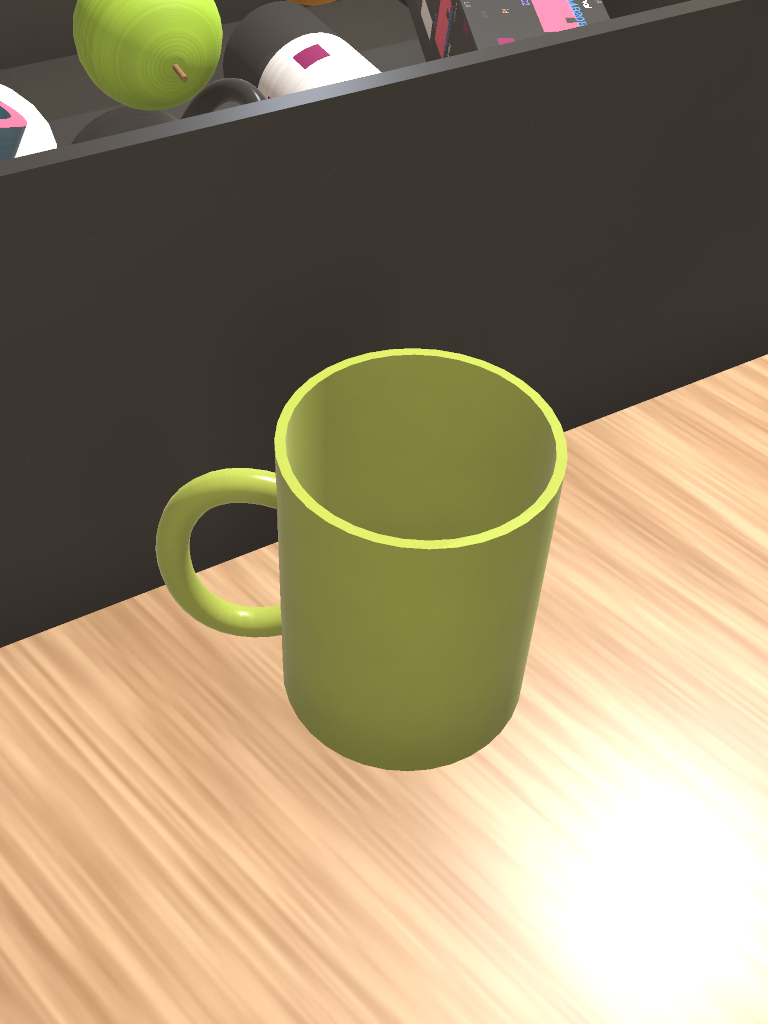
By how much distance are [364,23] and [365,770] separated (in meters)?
0.524

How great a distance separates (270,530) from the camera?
1.445 ft

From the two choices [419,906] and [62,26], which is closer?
[419,906]

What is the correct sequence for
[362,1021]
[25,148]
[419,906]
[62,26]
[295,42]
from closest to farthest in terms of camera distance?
[362,1021] < [419,906] < [25,148] < [295,42] < [62,26]

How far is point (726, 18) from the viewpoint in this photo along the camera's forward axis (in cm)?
38.8

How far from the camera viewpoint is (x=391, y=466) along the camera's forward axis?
392 mm

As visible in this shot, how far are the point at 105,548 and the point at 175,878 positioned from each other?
0.112 meters

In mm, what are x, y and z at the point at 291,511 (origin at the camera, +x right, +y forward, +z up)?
(-25, 325, 0)

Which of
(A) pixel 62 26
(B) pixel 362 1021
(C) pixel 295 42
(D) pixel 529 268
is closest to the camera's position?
(B) pixel 362 1021

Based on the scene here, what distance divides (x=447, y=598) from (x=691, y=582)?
0.153m

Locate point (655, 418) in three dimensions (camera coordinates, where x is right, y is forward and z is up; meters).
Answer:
(0.113, 0.502, 0.039)

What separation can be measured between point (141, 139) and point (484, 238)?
128 millimetres

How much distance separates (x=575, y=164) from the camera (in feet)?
1.301

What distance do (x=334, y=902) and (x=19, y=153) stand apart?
0.314 metres

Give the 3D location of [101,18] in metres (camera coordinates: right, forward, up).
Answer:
(-0.112, 0.479, 0.195)

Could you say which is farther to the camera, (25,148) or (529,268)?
(25,148)

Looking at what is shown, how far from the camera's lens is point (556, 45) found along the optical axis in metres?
0.360

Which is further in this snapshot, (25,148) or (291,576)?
(25,148)

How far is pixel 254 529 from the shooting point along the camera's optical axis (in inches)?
17.14

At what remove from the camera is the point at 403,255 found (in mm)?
384

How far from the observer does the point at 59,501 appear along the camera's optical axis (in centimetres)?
37.9

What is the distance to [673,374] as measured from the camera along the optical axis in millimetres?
507

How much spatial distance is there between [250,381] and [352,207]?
0.065m
